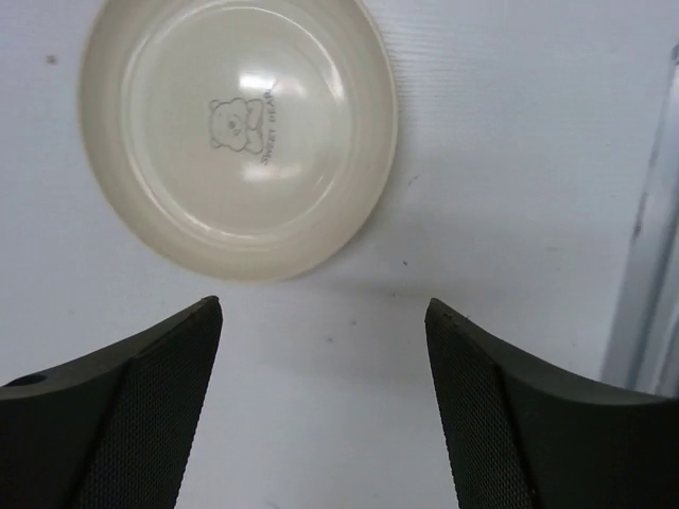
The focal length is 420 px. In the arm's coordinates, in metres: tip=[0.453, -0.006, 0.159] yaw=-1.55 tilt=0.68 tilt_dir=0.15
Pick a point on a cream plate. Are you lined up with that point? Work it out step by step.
Cream plate: at (239, 121)
Where the gripper would land if lowered straight down: (352, 242)
Gap right in the picture ≈ -0.075 m
Gap up in the picture ≈ 0.081 m
Picture right, in the arm's axes = (cos(yaw), sin(yaw)) = (cos(-1.55), sin(-1.55)) = (0.021, -1.000)
Picture up, in the arm's axes = (-sin(yaw), cos(yaw)) = (1.000, 0.021)
Move = gap right * picture right + gap up * picture up = -0.075 * (0.021, -1.000) + 0.081 * (1.000, 0.021) = (0.079, 0.077) m
Goal = tip + move = (0.453, -0.006) + (0.079, 0.077) = (0.532, 0.071) m
Length of the move = sqrt(0.079^2 + 0.077^2) = 0.110 m
Lined up (within 0.02 m)? 0.110 >= 0.02, so no
